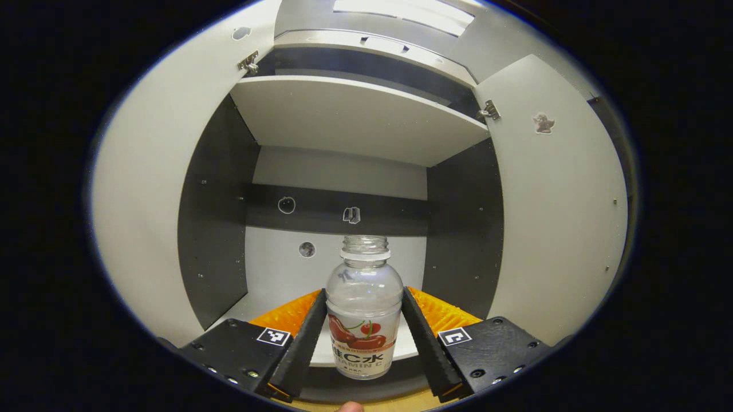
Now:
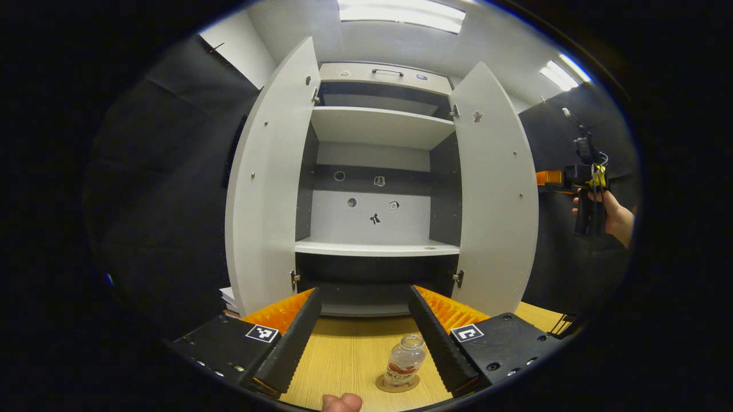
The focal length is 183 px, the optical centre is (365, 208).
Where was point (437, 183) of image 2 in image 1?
[438, 217]
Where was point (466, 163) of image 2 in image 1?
[513, 200]
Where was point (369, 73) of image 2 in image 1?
[356, 40]
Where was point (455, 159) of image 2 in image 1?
[486, 189]
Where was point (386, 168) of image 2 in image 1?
[363, 194]
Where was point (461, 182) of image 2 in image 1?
[497, 231]
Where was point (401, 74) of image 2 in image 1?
[405, 47]
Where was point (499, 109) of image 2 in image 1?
[580, 122]
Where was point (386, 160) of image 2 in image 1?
[363, 180]
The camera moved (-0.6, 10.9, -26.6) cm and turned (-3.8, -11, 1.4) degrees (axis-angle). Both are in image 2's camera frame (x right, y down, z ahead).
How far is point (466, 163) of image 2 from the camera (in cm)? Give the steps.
Same point in image 1: (513, 200)
Lens distortion: too large to triangulate
Depth ~ 43.6 cm
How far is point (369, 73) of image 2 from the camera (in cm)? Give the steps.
Same point in image 1: (356, 40)
Lens distortion: too large to triangulate
Depth ~ 45.5 cm
